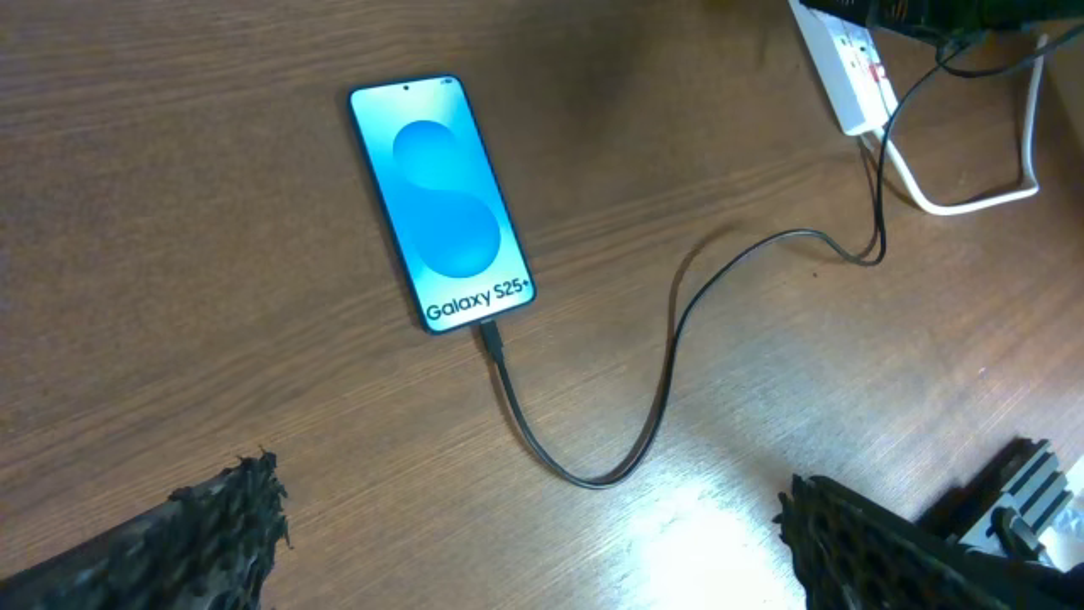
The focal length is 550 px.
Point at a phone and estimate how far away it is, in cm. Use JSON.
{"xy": [458, 243], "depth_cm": 34.4}
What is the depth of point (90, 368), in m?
0.268
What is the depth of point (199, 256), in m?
0.294
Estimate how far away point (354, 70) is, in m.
0.345
